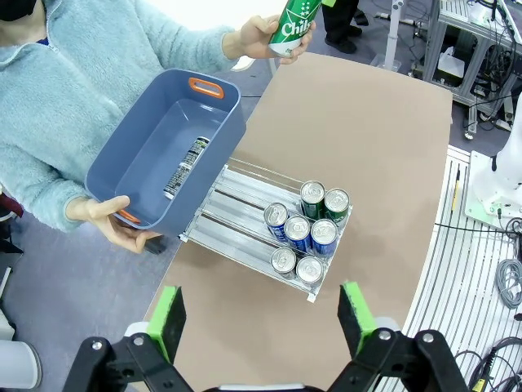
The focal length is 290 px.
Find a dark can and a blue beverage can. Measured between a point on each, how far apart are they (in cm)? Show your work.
Dark can: at (276, 212), depth ≈ 59.4 cm
Blue beverage can: at (298, 224), depth ≈ 57.2 cm
Gap in the image plane ≈ 4.8 cm
Depth gap = 59.4 - 57.2 = 2.2 cm
Distance = sqrt(gap in the image plane^2 + depth gap^2) = sqrt(4.8^2 + 2.2^2) = 5.3 cm
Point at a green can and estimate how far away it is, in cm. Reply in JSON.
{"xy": [298, 15], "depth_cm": 40.3}
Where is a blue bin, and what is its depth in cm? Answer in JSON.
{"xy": [185, 105], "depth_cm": 58.7}
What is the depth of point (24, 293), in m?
1.787
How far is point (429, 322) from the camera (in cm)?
67.2
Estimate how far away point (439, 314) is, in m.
0.674
